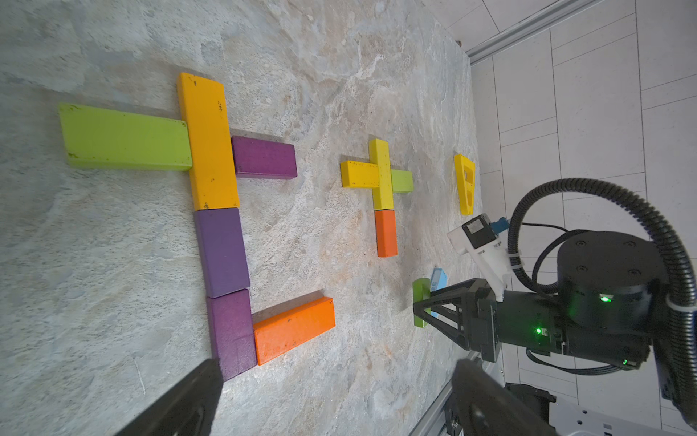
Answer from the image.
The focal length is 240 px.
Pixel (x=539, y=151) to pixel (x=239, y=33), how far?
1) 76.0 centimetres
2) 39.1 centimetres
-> 1
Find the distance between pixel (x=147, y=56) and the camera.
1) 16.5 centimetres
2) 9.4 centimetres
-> 1
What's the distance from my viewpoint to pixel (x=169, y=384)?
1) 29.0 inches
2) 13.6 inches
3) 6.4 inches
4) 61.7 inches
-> 3
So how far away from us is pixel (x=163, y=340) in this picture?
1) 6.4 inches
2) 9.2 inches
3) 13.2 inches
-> 1
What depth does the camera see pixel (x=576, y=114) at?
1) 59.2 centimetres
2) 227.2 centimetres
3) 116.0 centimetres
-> 1
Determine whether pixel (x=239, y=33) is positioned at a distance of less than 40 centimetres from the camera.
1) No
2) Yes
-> 2
